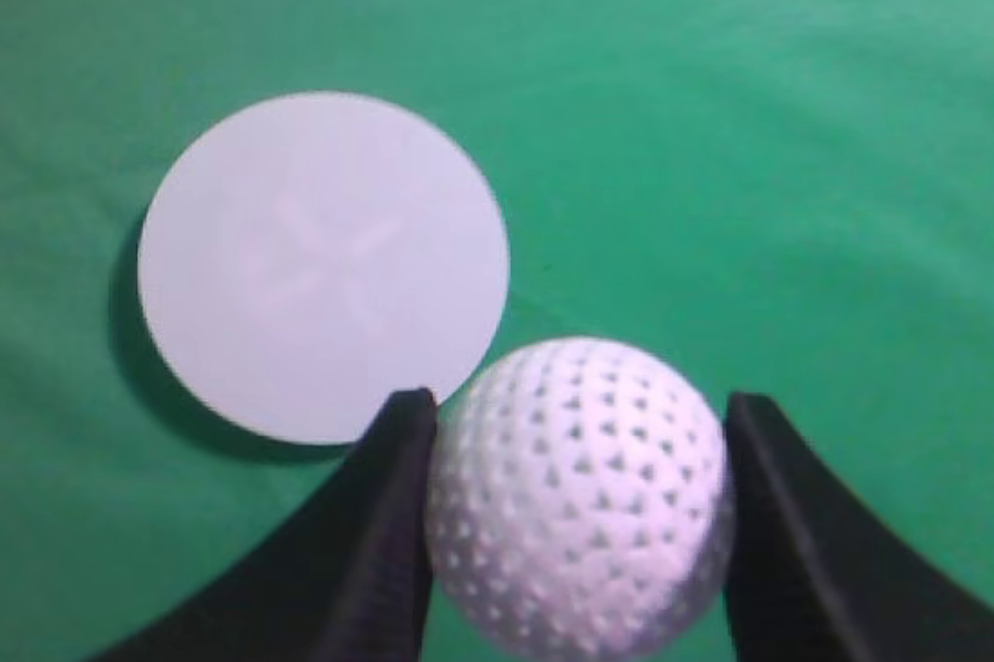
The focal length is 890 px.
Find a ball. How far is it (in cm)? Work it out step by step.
Pixel: (582, 501)
Opposite edges: (430, 503), (728, 503)
Apparent size = 728 - 430 = 298 px
True size ≈ 3.5 cm
Depth = focal length × true size / apparent size = 890 × 3.5 / 298 = 10.5 cm
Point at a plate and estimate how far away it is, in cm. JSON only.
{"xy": [323, 266], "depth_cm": 30.3}
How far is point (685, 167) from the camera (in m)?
0.310
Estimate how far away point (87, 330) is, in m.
0.307
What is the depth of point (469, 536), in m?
0.100
